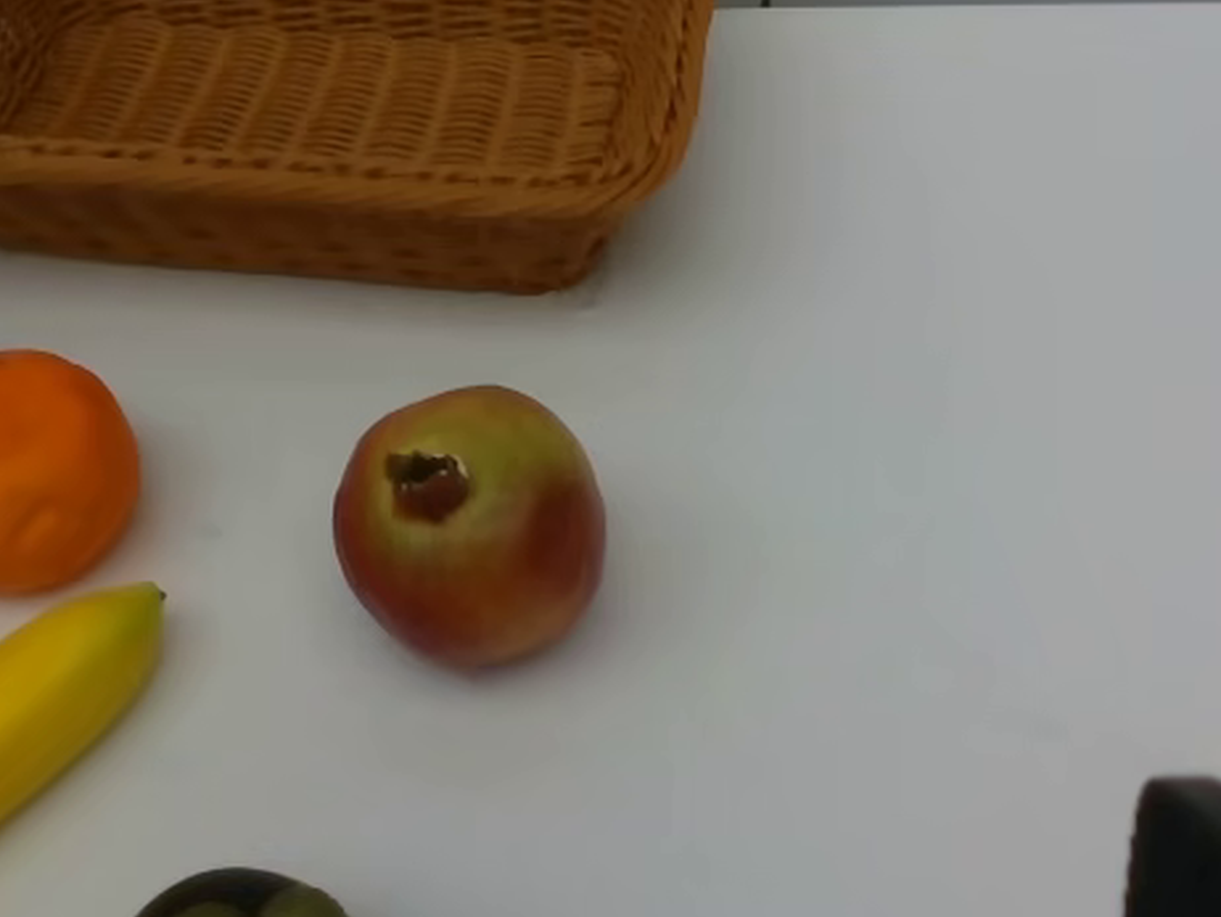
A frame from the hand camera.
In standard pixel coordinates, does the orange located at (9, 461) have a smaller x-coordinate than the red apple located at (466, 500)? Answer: Yes.
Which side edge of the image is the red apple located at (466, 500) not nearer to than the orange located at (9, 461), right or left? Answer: Left.
